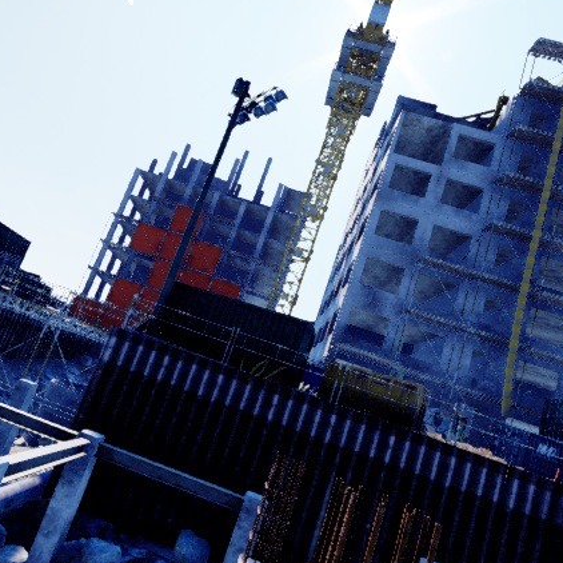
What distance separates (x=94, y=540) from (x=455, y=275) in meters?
28.9

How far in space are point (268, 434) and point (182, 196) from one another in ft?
179

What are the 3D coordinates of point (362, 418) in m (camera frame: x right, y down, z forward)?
(2.63, 4.59, 14.30)

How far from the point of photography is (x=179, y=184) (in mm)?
60362

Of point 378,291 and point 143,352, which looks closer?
point 143,352

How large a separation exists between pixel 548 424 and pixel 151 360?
81.1ft

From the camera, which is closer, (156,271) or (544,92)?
(544,92)

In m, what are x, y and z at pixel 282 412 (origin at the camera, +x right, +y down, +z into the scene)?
(-0.02, 4.46, 14.22)

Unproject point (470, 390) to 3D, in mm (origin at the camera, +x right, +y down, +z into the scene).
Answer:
(12146, 7186, 28783)

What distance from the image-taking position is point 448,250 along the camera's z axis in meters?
38.0

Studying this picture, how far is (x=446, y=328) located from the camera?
103 feet

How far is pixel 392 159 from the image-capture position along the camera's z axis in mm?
34917

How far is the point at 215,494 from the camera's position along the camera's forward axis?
1137cm

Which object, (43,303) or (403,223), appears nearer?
(403,223)

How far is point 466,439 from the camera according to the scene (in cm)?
2961

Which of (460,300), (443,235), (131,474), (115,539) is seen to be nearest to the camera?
(115,539)

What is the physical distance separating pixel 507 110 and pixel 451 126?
5037mm

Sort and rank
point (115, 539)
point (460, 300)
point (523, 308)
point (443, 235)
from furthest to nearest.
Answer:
1. point (443, 235)
2. point (460, 300)
3. point (523, 308)
4. point (115, 539)

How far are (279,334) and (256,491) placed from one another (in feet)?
18.0

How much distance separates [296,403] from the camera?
14.4m

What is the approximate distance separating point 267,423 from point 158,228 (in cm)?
4604

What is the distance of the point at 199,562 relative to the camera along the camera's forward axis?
12.3 metres

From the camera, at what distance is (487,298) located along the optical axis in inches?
1359
